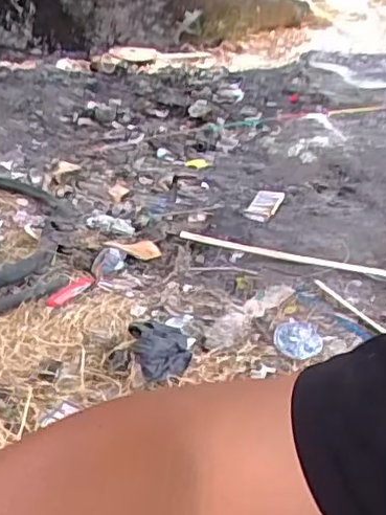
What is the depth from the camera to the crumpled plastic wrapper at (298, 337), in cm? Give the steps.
Edge pixels: (272, 339), (323, 339)
Physical span across the line of sight ≈ 9.4 cm
Apparent span = 323 - 272 = 51 px
Focal length ≈ 630 px
Depth = focal length * physical span / apparent span = 630 * 9.4 / 51 = 116.1 cm
